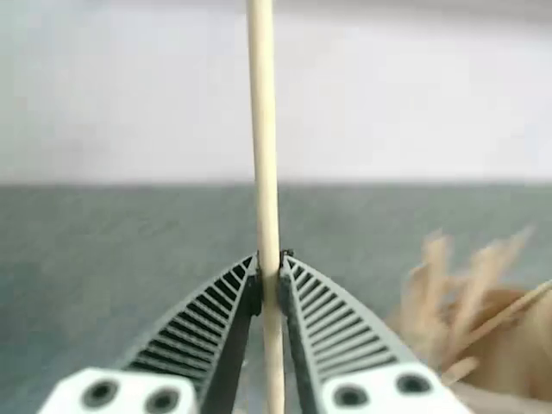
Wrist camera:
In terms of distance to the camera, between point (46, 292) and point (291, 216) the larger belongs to point (291, 216).
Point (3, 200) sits 43 centimeters from the camera.
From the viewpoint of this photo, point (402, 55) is 40 centimeters away.
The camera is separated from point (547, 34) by 40 centimeters.
